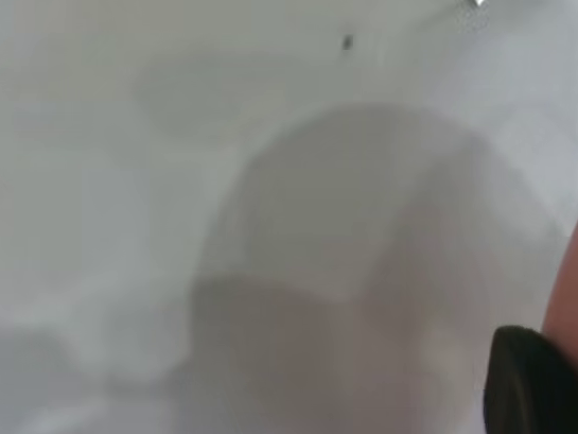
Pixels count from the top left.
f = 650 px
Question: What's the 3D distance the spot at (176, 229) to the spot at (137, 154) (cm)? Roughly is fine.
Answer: 3cm

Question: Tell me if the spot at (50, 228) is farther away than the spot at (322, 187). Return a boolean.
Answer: false

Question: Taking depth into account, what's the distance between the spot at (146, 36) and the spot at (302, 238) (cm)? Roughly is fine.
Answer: 9cm

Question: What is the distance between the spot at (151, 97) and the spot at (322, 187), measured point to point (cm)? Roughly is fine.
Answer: 7cm

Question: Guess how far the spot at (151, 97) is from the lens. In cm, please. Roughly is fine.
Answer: 21cm

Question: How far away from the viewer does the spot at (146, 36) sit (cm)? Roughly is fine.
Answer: 21cm

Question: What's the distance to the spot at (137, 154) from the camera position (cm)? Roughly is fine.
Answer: 20cm

